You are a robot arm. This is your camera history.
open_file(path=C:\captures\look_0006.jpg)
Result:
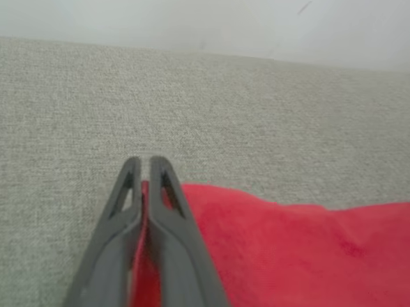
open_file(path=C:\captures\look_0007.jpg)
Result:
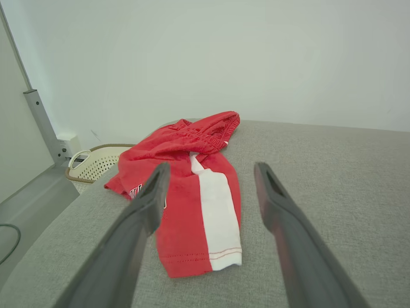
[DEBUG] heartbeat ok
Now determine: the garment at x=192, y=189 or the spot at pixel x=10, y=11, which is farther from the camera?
spot at pixel x=10, y=11
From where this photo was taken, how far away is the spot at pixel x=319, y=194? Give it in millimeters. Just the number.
248
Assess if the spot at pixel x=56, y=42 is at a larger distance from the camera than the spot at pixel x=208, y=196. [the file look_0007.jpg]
Yes
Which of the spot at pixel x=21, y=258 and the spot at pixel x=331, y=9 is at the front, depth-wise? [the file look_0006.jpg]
spot at pixel x=21, y=258
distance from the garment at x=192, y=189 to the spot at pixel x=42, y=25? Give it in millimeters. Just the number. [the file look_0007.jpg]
819
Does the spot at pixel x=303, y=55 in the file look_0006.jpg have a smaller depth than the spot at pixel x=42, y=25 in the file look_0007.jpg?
Yes
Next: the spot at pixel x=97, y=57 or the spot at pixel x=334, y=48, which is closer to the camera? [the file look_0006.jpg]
spot at pixel x=97, y=57
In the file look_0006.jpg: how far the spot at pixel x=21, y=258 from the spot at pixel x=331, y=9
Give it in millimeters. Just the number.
467
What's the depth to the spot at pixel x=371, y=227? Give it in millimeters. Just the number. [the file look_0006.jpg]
145
